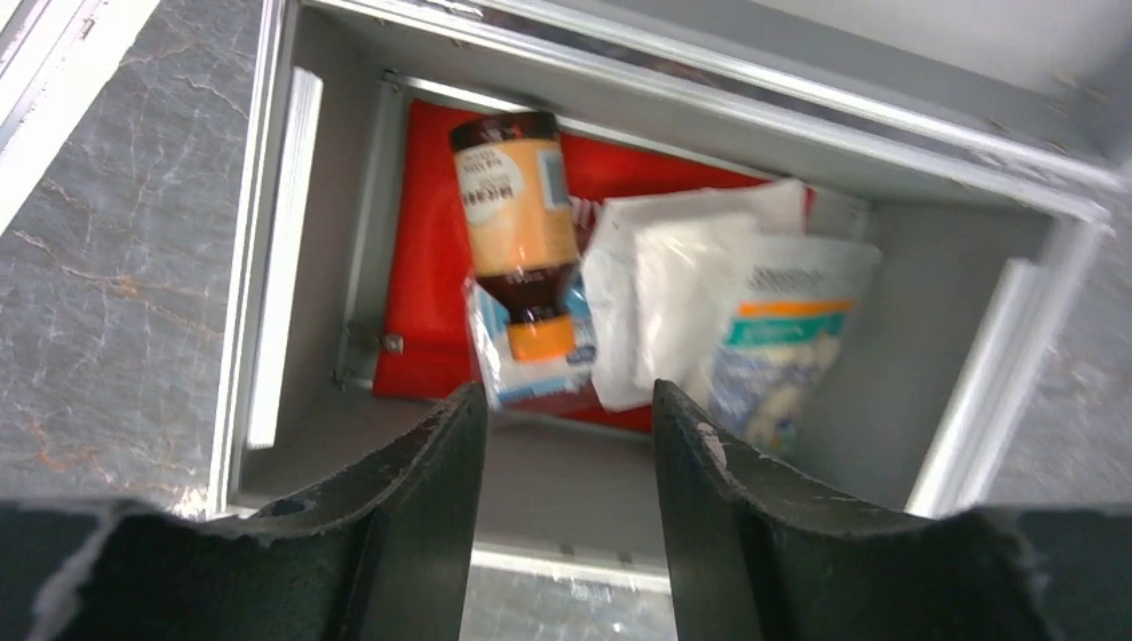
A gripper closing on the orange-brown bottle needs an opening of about 41 millimetres.
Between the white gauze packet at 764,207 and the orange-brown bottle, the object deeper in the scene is the white gauze packet.
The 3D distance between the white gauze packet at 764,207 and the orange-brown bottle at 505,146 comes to 122 millimetres.
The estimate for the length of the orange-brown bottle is 97 millimetres.
